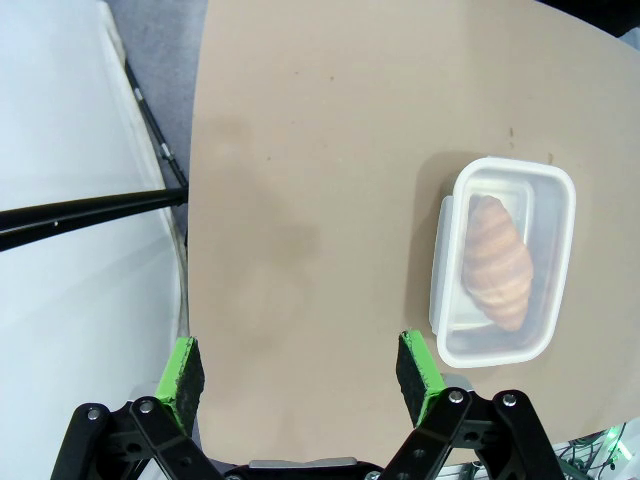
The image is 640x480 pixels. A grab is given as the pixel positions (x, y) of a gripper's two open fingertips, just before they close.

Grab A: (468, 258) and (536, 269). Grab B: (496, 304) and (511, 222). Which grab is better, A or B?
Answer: A

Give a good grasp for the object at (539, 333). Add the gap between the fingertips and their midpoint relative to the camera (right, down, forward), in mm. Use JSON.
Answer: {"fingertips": [[466, 261], [537, 262]], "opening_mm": 89, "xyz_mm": [202, 15, 346]}

